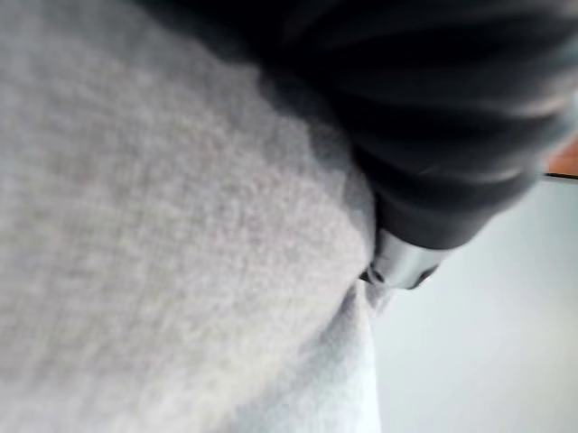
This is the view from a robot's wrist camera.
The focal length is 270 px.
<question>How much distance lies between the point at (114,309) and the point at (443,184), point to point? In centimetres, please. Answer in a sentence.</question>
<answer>That's roughly 7.1 centimetres.</answer>
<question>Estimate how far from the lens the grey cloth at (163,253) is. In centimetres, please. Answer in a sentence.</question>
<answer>It's 5.2 centimetres away.</answer>
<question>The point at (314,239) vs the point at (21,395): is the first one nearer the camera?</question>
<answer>No</answer>
